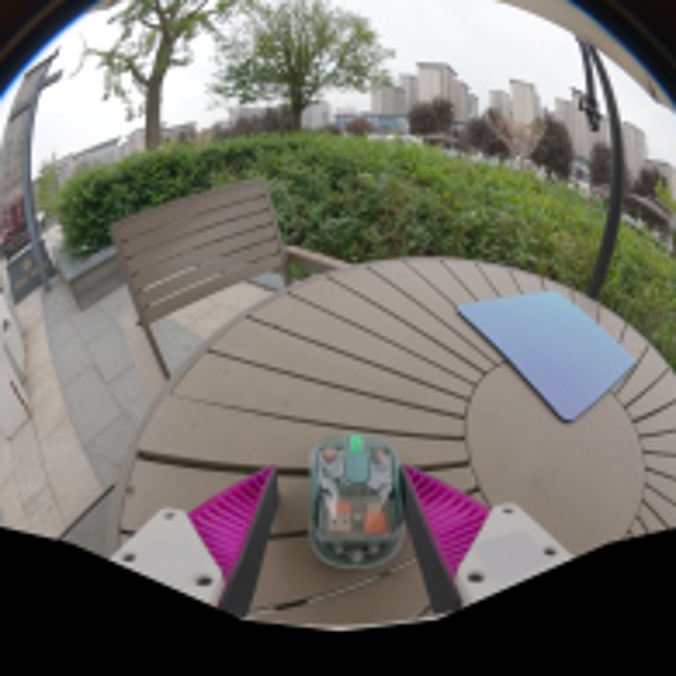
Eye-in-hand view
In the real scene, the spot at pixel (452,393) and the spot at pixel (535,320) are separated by 212 mm, point to point.
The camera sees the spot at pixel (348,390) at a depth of 271 mm.
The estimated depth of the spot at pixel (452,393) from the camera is 266 mm.
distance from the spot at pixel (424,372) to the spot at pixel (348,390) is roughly 79 mm
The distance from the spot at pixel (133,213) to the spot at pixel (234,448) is 3084 mm.
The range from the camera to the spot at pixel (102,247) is 2112 mm.
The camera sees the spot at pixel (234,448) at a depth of 217 mm.
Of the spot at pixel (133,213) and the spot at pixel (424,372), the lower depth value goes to the spot at pixel (424,372).
